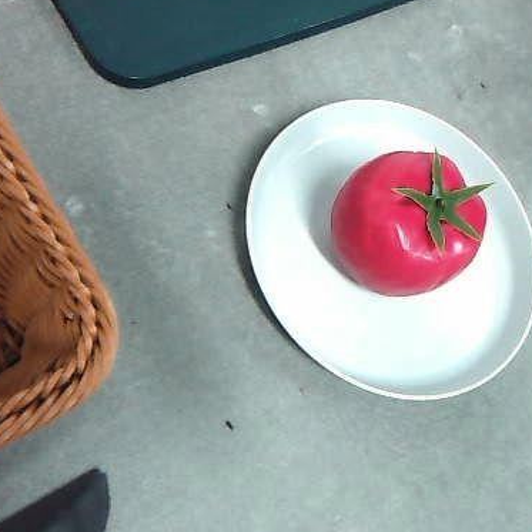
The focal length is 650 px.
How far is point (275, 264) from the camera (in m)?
0.358
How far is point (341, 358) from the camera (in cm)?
35.8
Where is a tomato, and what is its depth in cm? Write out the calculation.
Position in the image: (410, 223)
Edge pixels: (331, 219), (483, 227)
Size in pixels = sqrt((483 - 331)**2 + (227 - 219)**2) = 152 px
Real size ~ 8.1 cm
Depth = focal length * real size / size in pixels = 650 * 8.1 / 152 = 34.6 cm
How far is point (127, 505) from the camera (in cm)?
30.2
